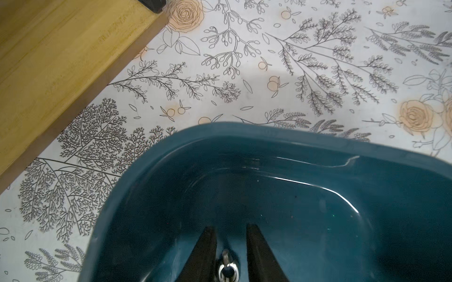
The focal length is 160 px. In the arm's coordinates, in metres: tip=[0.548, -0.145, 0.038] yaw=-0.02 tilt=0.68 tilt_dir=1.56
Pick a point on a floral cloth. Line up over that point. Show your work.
Floral cloth: at (333, 68)
Spot straight below the gripper: (227, 221)
Gap right in the picture ≈ 0.091 m
Gap up in the picture ≈ 0.114 m
Picture right, in the arm's axes = (cos(yaw), sin(yaw)) = (cos(-0.02), sin(-0.02)) = (1.000, -0.020)
Picture up, in the arm's axes = (-sin(yaw), cos(yaw)) = (0.020, 1.000)
Move = gap right × picture right + gap up × picture up = 0.091 × (1.000, -0.020) + 0.114 × (0.020, 1.000) = (0.093, 0.112) m
New position = tip + move = (0.548, -0.145) + (0.093, 0.112) = (0.641, -0.033) m
Length of the move = √(0.093² + 0.112²) = 0.146 m
Lined up before the move (within 0.02 m)? 0.146 ≥ 0.02, so no
